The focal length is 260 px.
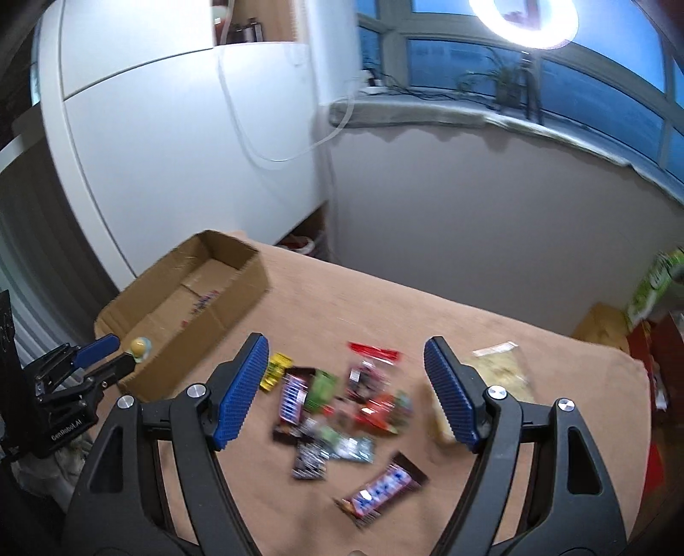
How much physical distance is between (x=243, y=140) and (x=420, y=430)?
592 mm

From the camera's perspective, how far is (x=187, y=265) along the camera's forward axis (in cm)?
39.6

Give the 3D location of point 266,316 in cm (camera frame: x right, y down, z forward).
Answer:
(-10.3, 6.1, 33.6)

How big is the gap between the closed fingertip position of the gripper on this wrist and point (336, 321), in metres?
0.193

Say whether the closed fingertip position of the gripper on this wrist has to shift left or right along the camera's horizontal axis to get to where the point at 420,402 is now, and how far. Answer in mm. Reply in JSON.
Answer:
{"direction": "right", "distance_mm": 75}

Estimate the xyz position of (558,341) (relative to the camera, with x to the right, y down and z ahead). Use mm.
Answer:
(278, 92, 249)

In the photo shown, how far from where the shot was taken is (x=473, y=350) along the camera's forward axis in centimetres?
26.6

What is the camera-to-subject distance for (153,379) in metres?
0.216

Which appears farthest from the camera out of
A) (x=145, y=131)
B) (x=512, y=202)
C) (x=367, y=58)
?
(x=367, y=58)

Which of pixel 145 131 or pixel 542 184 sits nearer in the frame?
pixel 145 131

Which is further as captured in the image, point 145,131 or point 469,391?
point 145,131

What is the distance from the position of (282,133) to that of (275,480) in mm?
677

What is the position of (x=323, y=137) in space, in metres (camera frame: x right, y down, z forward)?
(-0.060, -0.387, 0.704)

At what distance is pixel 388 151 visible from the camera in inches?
25.68

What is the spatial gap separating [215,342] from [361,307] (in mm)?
196

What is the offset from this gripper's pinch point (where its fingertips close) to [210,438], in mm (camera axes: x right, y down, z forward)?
(-38, 10, -75)

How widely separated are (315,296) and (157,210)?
0.321 meters

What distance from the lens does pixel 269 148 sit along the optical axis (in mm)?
565

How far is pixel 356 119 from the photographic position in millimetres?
629

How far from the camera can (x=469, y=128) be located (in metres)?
0.506

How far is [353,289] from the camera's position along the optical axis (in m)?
0.358

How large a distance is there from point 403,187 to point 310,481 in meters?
0.696

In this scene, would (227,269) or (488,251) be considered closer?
(227,269)

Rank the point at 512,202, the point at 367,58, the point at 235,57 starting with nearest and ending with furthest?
the point at 235,57 < the point at 512,202 < the point at 367,58

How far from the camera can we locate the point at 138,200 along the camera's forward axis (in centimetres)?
33.0

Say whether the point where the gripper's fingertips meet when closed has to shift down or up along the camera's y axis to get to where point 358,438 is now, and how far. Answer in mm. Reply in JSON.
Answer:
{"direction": "down", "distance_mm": 120}

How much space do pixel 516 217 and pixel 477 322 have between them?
1.451 ft
